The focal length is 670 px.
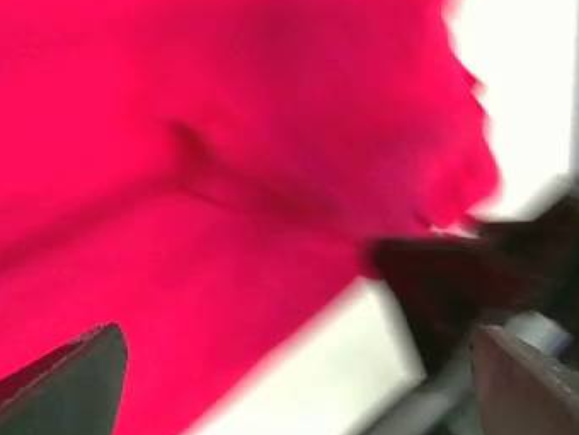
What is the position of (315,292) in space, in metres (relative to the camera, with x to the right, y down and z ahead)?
(0.012, 0.037, 0.333)

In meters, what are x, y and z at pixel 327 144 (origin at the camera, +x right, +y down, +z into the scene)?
(0.016, -0.032, 0.303)

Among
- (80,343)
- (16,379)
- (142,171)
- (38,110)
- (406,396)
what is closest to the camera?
(16,379)

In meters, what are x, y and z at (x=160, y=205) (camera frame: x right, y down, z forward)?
(-0.049, -0.004, 0.255)

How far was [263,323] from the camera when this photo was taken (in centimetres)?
31.1

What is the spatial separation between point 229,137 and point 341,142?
0.212 feet

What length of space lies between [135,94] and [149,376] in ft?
0.361

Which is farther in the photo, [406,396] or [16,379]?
[406,396]

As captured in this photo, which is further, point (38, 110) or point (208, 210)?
point (208, 210)

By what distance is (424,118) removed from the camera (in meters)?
0.347

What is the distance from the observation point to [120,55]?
23.0 centimetres

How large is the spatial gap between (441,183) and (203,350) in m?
0.155

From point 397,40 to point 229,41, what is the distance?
0.105 metres

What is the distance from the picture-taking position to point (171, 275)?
0.265 meters

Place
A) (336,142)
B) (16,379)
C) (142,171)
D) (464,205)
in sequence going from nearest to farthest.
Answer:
1. (16,379)
2. (142,171)
3. (336,142)
4. (464,205)

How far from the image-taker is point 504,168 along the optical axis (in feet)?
1.598

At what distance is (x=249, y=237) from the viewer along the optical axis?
292 millimetres

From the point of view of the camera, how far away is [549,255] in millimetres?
220

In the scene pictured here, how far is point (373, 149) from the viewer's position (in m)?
0.323

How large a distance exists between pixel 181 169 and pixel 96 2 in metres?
0.067

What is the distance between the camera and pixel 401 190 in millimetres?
334

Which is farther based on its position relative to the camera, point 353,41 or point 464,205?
point 464,205

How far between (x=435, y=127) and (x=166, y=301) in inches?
6.72
